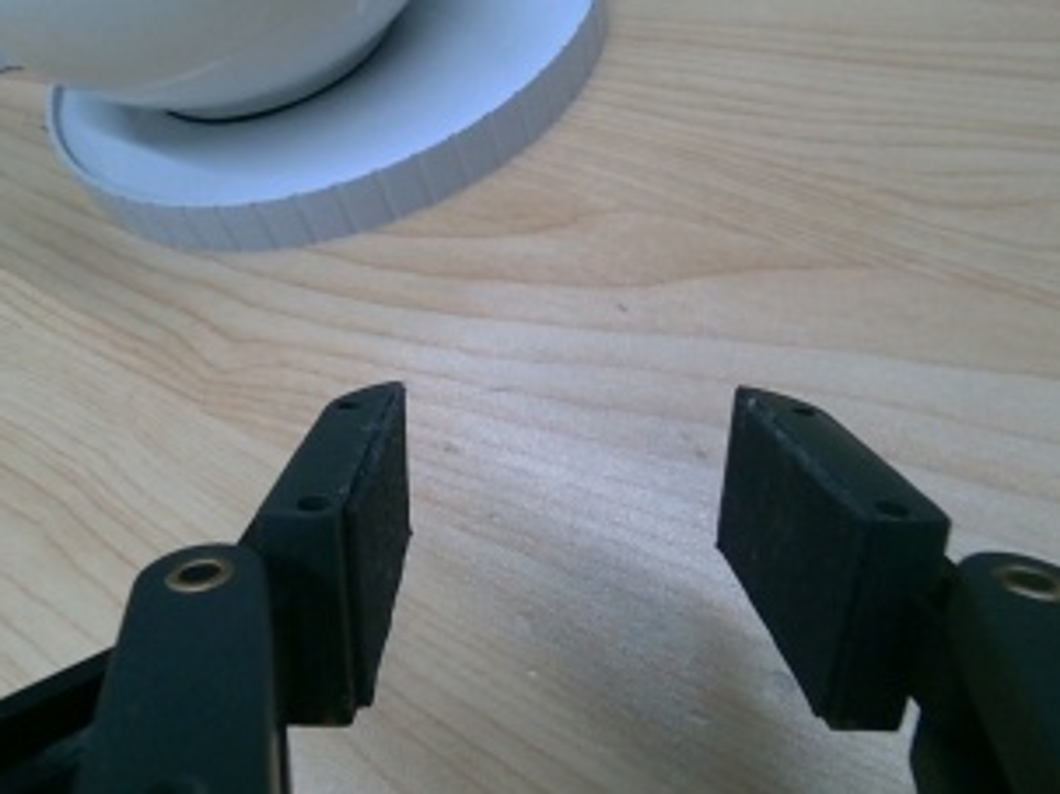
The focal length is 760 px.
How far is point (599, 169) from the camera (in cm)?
18.5
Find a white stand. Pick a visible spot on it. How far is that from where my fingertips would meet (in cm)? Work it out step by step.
Where the fingertips would meet: at (566, 463), depth ≈ 11.2 cm
White stand: at (309, 173), depth ≈ 18.3 cm
Ahead = object depth − fingertip depth = 18.3 − 11.2 = 7.1 cm
Right of the fingertips ≈ -5.6 cm
Down from the fingertips ≈ -6.6 cm
Total distance = √(ahead² + right² + down²) = √(7.1² + (-5.6)² + (-6.6)²) = 11.2 cm
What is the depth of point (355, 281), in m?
0.180
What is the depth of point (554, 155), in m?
0.191
